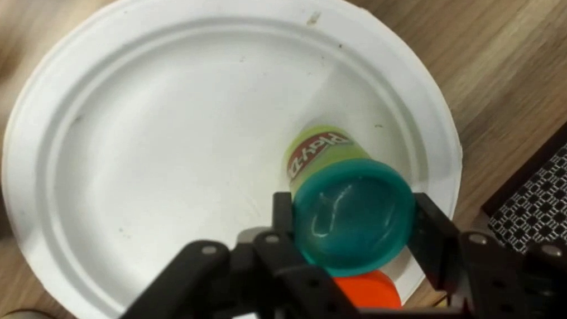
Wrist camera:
depth to pixel x=242, y=66 = 19 cm
depth to pixel x=300, y=276 = 10 cm
depth to pixel x=235, y=129 = 20 cm
depth to pixel x=499, y=171 = 23 cm
depth to pixel x=311, y=86 = 19 cm
depth to pixel x=213, y=76 = 19 cm
